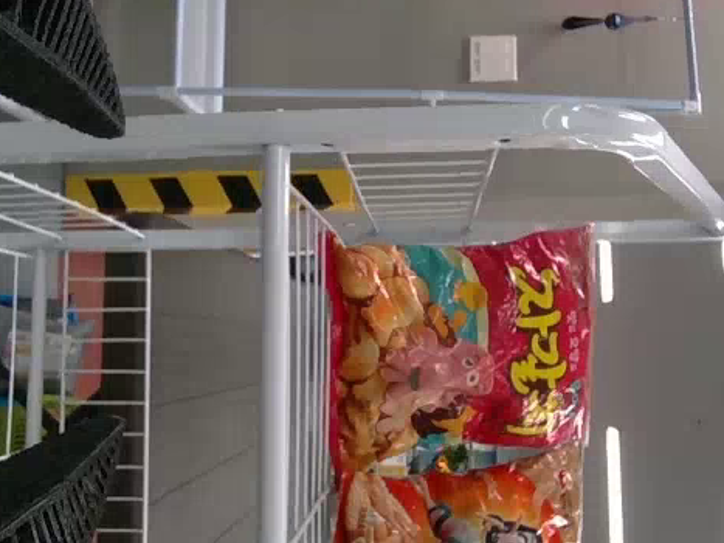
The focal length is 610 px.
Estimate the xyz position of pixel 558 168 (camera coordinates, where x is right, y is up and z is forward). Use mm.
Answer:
(477, 250, 1478)

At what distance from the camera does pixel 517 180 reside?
58.53 inches

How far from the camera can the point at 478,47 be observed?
154.5 cm

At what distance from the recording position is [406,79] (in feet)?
5.117

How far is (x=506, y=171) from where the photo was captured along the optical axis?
4.898ft

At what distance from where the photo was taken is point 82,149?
269mm

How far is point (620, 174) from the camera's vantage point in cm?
146.0

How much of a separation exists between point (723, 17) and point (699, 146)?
333 millimetres

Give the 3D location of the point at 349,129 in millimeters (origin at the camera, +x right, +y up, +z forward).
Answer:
(-5, 61, 262)

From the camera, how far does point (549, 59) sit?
4.987 ft

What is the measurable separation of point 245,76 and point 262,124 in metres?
1.457

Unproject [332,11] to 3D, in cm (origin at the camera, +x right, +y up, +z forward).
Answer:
(-7.8, 69.0, 161.6)

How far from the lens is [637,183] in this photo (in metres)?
1.452

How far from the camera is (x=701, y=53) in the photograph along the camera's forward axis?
4.843ft
